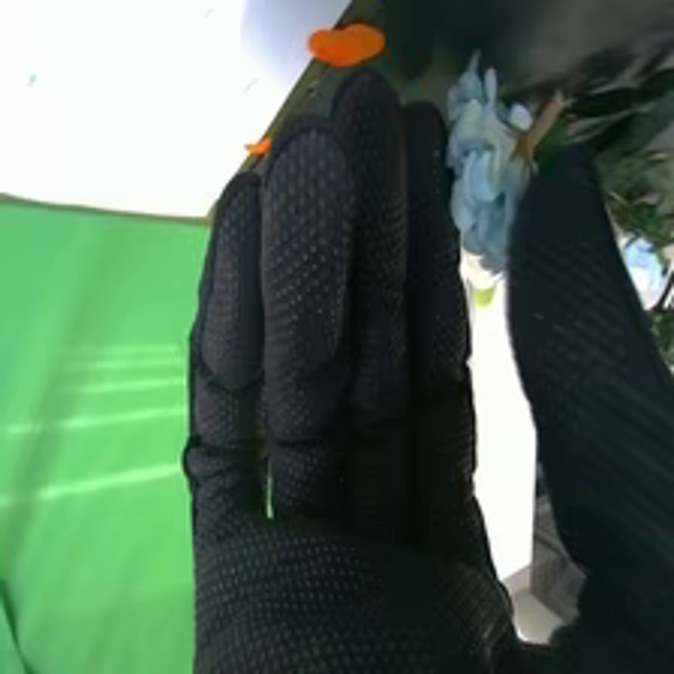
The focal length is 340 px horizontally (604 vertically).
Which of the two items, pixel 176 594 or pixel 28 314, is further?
pixel 176 594

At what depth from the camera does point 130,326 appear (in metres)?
1.072

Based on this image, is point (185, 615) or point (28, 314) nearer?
point (28, 314)

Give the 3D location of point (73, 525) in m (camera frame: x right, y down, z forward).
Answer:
(-0.807, 0.324, 1.019)

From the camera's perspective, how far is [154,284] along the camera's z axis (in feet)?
3.613

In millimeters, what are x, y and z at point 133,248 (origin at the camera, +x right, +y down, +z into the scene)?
(-651, -153, 1065)

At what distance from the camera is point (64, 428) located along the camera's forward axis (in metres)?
0.996

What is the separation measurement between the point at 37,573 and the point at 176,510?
1.209 ft

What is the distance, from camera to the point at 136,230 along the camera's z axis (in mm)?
1064

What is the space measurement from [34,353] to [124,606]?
52.3 cm

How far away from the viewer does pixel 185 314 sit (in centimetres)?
115.9

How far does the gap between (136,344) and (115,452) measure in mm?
203

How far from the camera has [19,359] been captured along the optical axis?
94.0 cm

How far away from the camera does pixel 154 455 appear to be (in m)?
1.135

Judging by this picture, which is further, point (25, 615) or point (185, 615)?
point (185, 615)

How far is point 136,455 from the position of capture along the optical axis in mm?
1104

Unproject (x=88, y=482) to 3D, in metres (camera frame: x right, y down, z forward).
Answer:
(-0.773, 0.256, 1.035)

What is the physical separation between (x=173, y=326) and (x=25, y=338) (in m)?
0.375

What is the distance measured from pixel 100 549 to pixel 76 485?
13.7cm

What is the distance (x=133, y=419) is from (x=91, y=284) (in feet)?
0.871

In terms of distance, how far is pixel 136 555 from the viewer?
3.683ft
